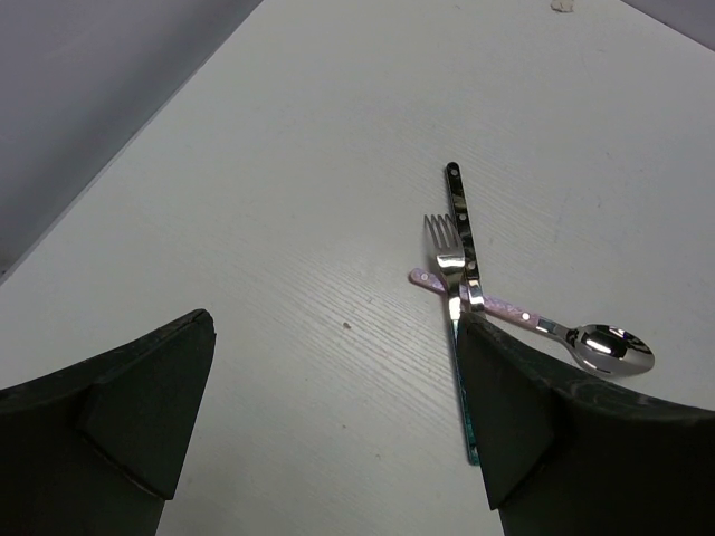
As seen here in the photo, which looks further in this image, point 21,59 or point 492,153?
point 492,153

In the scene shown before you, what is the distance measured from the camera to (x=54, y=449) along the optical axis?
7.1 centimetres

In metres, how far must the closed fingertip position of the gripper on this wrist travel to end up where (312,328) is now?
0.215

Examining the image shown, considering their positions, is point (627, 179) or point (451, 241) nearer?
point (451, 241)

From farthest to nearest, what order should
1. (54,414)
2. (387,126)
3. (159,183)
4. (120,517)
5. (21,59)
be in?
(387,126), (159,183), (21,59), (120,517), (54,414)

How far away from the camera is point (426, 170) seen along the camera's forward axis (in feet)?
1.350

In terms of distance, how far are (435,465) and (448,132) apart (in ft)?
0.986

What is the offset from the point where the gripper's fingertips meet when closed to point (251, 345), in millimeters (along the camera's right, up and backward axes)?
(-73, -42, -203)

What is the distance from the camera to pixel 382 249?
0.385 m

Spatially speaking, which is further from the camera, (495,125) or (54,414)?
(495,125)

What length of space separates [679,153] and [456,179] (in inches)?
9.82

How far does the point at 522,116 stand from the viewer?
0.439m

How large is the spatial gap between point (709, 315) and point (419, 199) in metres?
0.287

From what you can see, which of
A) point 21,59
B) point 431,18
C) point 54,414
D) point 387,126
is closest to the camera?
point 54,414

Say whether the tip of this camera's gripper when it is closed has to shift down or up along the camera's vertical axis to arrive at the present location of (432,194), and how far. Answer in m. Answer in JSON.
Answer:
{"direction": "up", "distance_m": 0.088}

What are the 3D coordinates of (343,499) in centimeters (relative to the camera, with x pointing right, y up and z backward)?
(-0.4, -17.1, -32.7)

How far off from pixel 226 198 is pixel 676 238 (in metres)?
0.426

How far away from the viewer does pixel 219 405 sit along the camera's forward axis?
0.338 metres

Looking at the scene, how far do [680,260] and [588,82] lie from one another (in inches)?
8.12

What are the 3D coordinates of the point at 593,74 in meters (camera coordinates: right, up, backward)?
(0.262, 0.212, -0.464)

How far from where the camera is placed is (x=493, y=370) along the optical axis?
0.111m

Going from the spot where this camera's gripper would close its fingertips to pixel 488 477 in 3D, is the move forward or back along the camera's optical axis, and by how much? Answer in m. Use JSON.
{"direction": "back", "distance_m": 0.034}

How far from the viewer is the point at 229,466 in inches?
12.86

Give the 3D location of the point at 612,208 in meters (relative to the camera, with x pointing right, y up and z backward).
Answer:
(0.255, 0.062, -0.420)

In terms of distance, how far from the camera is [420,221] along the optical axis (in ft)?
1.300

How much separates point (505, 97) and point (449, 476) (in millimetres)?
362

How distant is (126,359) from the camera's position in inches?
3.86
